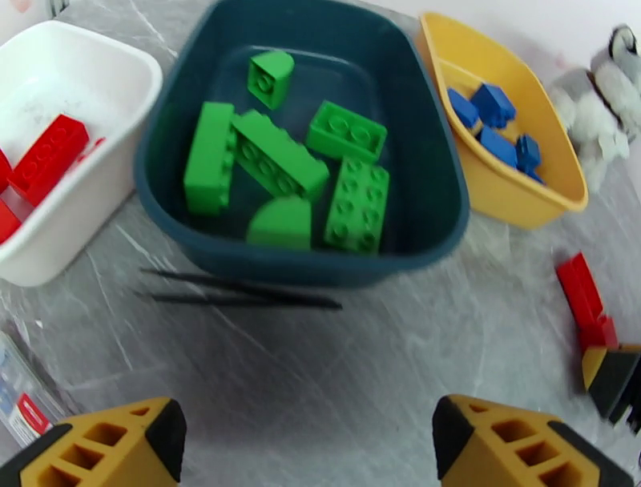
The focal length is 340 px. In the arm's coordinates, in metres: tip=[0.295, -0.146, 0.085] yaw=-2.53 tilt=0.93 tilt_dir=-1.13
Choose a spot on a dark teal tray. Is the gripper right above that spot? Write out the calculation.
Dark teal tray: pixel (320, 263)
Going straight down, the gripper lands at: (282, 408)
Offset right in the image ≈ 0.004 m
Offset up in the image ≈ 0.055 m
Image right, in the arm's axes = (cos(yaw), sin(yaw)) = (cos(-2.53), sin(-2.53)) = (-0.819, -0.574)
Image up, in the arm's axes = (-sin(yaw), cos(yaw)) = (0.574, -0.819)
Move = offset right · image right + offset up · image up = 0.004 · (-0.819, -0.574) + 0.055 · (0.574, -0.819) = (0.028, -0.047) m
New position = tip + move = (0.295, -0.146) + (0.028, -0.047) = (0.323, -0.193) m
Length of the move = √(0.028² + (-0.047)²) = 0.055 m
Lined up (within 0.02 m)? 0.055 ≥ 0.02, so no
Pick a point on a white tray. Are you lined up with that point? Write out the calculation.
White tray: pixel (76, 216)
Going straight down, the gripper lands at: (282, 408)
Offset right in the image ≈ -0.115 m
Offset up in the image ≈ 0.080 m
Image right, in the arm's axes = (cos(yaw), sin(yaw)) = (cos(-2.53), sin(-2.53)) = (-0.819, -0.574)
Image up, in the arm's axes = (-sin(yaw), cos(yaw)) = (0.574, -0.819)
Move = offset right · image right + offset up · image up = -0.115 · (-0.819, -0.574) + 0.080 · (0.574, -0.819) = (0.140, 0.000) m
New position = tip + move = (0.295, -0.146) + (0.140, 0.000) = (0.435, -0.146) m
Length of the move = √(0.140² + 0.000²) = 0.140 m
Lined up (within 0.02 m)? 0.140 ≥ 0.02, so no
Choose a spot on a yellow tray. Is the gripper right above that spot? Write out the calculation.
Yellow tray: pixel (512, 196)
Going straight down, the gripper lands at: (282, 408)
Offset right in the image ≈ 0.150 m
Offset up in the image ≈ 0.125 m
Image right, in the arm's axes = (cos(yaw), sin(yaw)) = (cos(-2.53), sin(-2.53)) = (-0.819, -0.574)
Image up, in the arm's axes = (-sin(yaw), cos(yaw)) = (0.574, -0.819)
Move = offset right · image right + offset up · image up = 0.150 · (-0.819, -0.574) + 0.125 · (0.574, -0.819) = (-0.051, -0.188) m
New position = tip + move = (0.295, -0.146) + (-0.051, -0.188) = (0.244, -0.334) m
Length of the move = √((-0.051)² + (-0.188)²) = 0.195 m
Lined up (within 0.02 m)? 0.195 ≥ 0.02, so no
